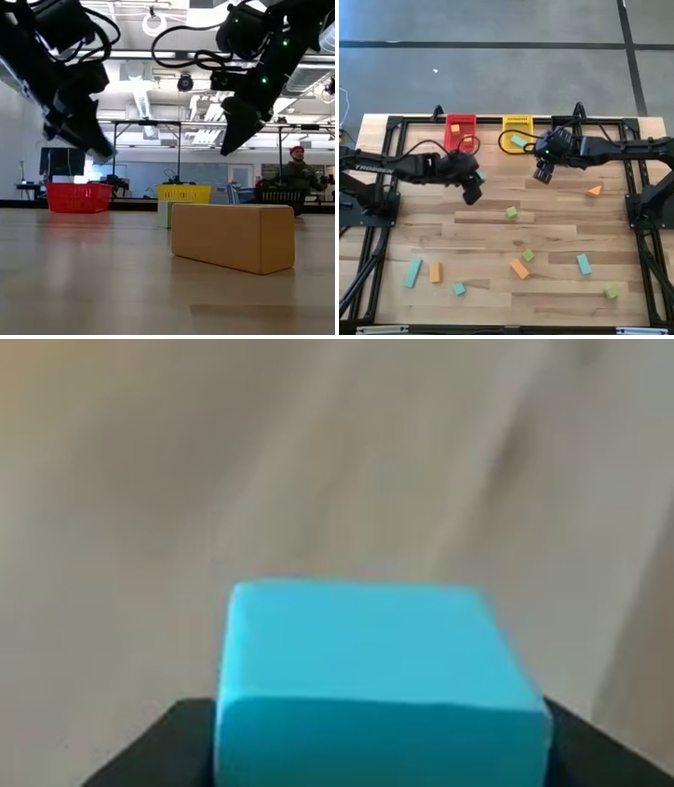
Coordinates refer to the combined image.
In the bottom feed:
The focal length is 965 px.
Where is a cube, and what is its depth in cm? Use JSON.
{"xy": [378, 773], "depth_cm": 8.5}
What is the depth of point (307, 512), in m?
0.23
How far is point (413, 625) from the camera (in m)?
0.10
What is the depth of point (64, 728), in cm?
20.1
